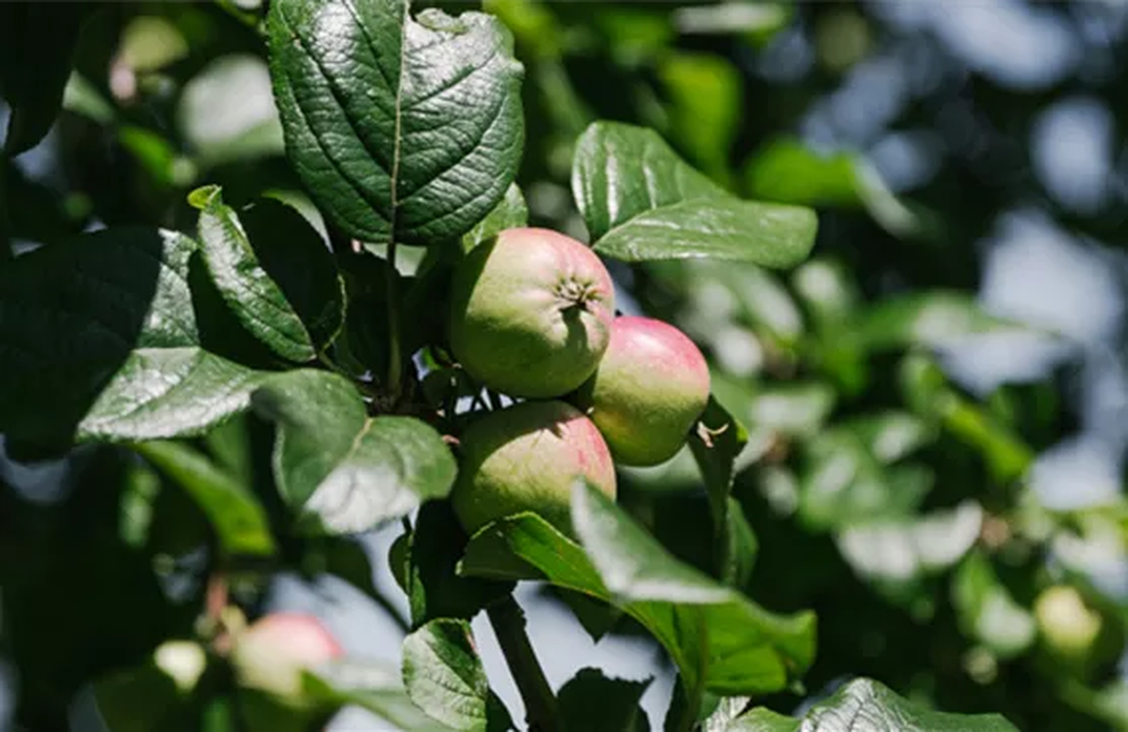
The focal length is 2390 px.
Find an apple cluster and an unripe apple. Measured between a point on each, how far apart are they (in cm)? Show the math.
Apple cluster: at (561, 378), depth: about 63.9 cm
Unripe apple: at (531, 313), depth: about 62.9 cm
Offset across the image: about 1.9 cm
Depth offset = 63.9 - 62.9 = 1.0 cm
Total distance = sqrt(offset across the image^2 + depth offset^2) = sqrt(1.9^2 + 1.0^2) = 2.1 cm
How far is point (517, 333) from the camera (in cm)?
62.9
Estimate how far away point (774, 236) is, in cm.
73.2
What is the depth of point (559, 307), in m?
0.63
